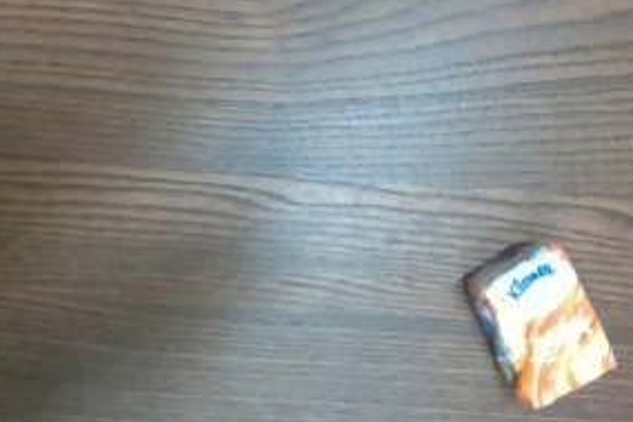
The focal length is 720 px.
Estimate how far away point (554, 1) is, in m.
0.410
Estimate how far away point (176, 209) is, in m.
0.389
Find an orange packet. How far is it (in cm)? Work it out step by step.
Position in the image: (536, 316)
Opposite edges: (504, 253), (572, 388)
Apparent span = sqrt((572 - 504)^2 + (388 - 253)^2) = 151 px
Real span ≈ 7.8 cm
Distance from the camera = focal length * real span / apparent span = 720 * 7.8 / 151 = 37.2 cm
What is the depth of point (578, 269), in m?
0.409
